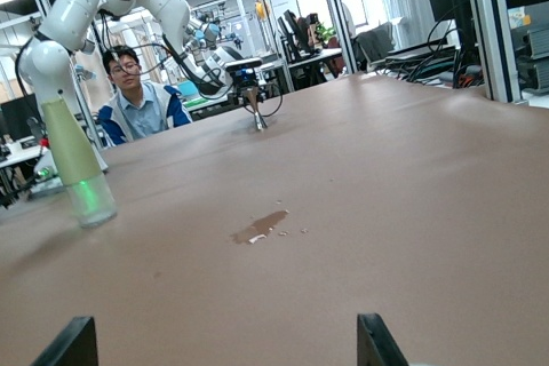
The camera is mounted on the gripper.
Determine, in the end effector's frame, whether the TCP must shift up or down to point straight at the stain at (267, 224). down
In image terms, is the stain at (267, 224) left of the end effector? No
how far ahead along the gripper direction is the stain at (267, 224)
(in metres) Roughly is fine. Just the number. 0.40
